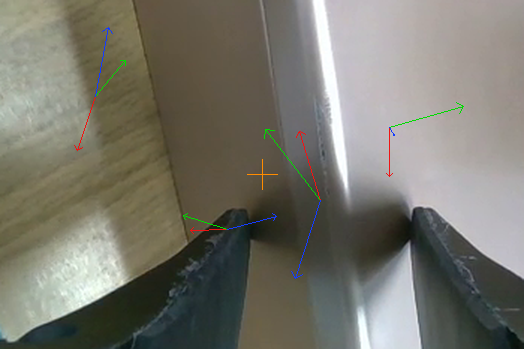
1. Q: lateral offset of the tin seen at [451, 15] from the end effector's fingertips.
1.3 in right, approximately.
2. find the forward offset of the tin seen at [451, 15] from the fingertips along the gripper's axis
Close to 1.8 in.
